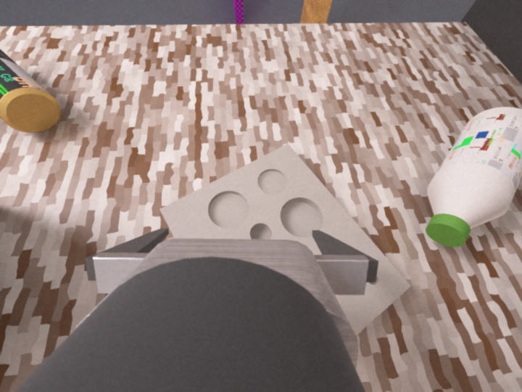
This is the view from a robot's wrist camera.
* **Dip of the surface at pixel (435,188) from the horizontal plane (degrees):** 89°
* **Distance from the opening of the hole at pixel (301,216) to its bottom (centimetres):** 1 cm
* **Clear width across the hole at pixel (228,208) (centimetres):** 4 cm
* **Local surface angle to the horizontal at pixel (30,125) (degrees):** 90°
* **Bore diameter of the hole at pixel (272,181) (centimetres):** 3 cm
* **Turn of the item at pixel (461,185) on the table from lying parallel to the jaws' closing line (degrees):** 49°
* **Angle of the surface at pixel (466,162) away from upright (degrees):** 45°
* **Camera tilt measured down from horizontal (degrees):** 63°
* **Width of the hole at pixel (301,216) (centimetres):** 4 cm
